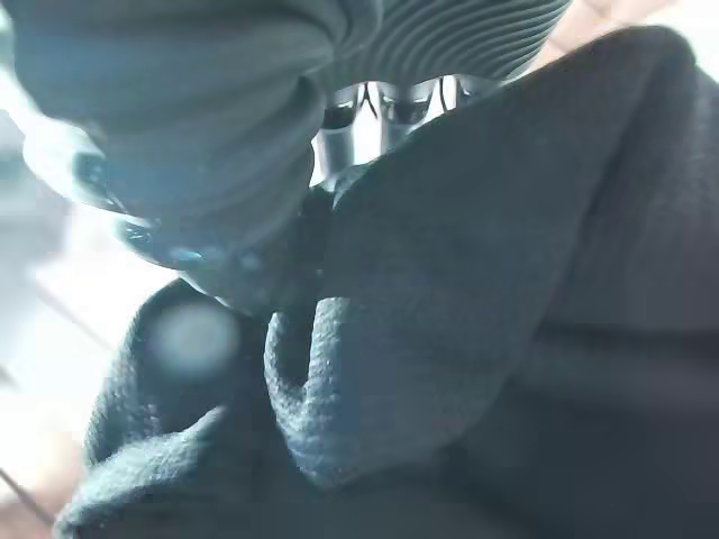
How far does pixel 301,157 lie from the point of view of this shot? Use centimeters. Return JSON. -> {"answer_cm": 8.1}
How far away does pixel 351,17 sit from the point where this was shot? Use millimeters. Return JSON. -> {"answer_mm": 66}
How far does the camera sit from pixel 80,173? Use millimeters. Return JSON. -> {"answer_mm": 83}
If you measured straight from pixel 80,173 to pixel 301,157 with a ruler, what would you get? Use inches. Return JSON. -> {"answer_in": 2.1}
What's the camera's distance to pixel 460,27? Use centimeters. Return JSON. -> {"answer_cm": 8.2}
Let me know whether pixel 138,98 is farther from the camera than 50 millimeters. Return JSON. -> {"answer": true}
